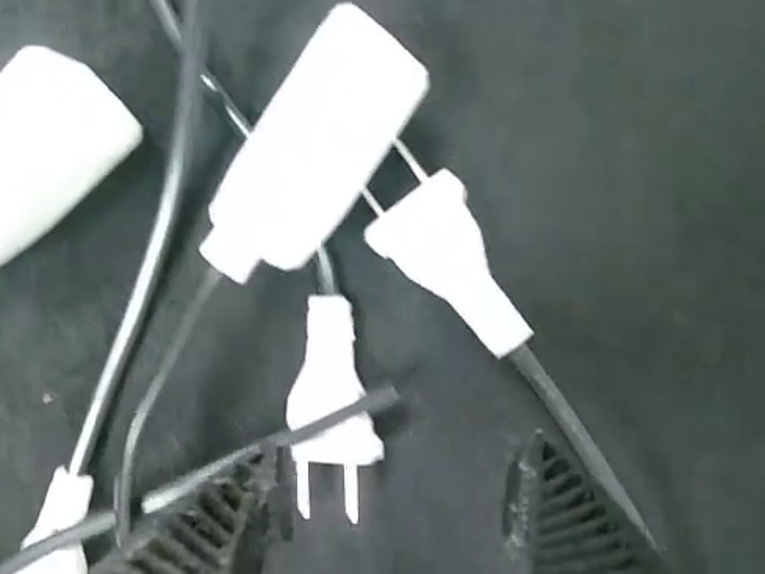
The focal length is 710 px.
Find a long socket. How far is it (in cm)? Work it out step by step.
Pixel: (313, 141)
Opposite edges: (248, 251), (388, 34)
Apparent span = √((388 - 248)² + (251 - 34)²) = 258 px
Real span ≈ 5.0 cm
Depth = focal length × real span / apparent span = 710 × 5.0 / 258 = 13.8 cm
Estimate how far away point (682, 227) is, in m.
0.168
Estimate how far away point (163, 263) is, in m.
0.169
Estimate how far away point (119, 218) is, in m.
0.167
